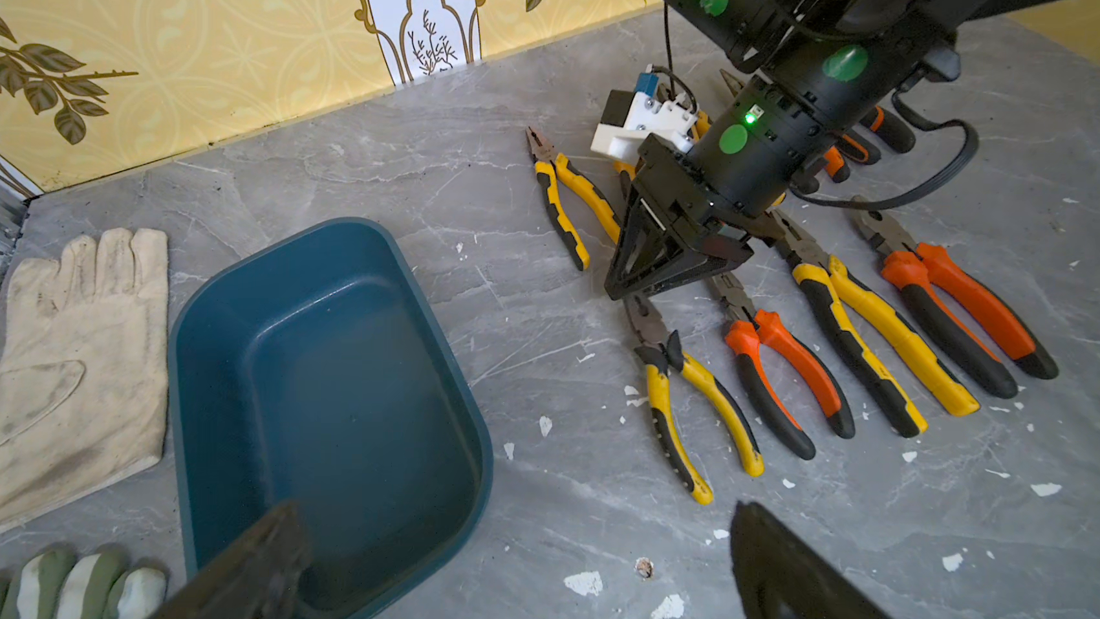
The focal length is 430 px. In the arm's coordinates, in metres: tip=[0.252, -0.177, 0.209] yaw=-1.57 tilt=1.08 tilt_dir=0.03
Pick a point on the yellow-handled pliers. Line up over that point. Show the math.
Yellow-handled pliers: pixel (552, 164)
Spot straight below the gripper: (536, 573)
Offset right in the image ≈ 0.029 m
Offset up in the image ≈ 0.315 m
Image right, in the arm's axes = (cos(yaw), sin(yaw)) = (cos(-1.57), sin(-1.57)) = (0.001, -1.000)
Image up, in the arm's axes = (-sin(yaw), cos(yaw)) = (1.000, 0.001)
Move = offset right × image right + offset up × image up = 0.029 × (0.001, -1.000) + 0.315 × (1.000, 0.001) = (0.315, -0.029) m
New position = tip + move = (0.252, -0.177) + (0.315, -0.029) = (0.567, -0.206) m
Length of the move = √(0.315² + (-0.029)²) = 0.316 m
Lined up to begin with (within 0.02 m)? 0.316 ≥ 0.02, so no
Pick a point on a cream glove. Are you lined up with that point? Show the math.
Cream glove: pixel (69, 420)
Spot straight below the gripper: (536, 573)
Offset right in the image ≈ -0.363 m
Offset up in the image ≈ 0.098 m
Image right, in the arm's axes = (cos(yaw), sin(yaw)) = (cos(-1.57), sin(-1.57)) = (0.001, -1.000)
Image up, in the arm's axes = (-sin(yaw), cos(yaw)) = (1.000, 0.001)
Move = offset right × image right + offset up × image up = -0.363 × (0.001, -1.000) + 0.098 × (1.000, 0.001) = (0.098, 0.363) m
New position = tip + move = (0.252, -0.177) + (0.098, 0.363) = (0.350, 0.186) m
Length of the move = √(0.098² + 0.363²) = 0.376 m
Lined up (within 0.02 m)? 0.376 ≥ 0.02, so no
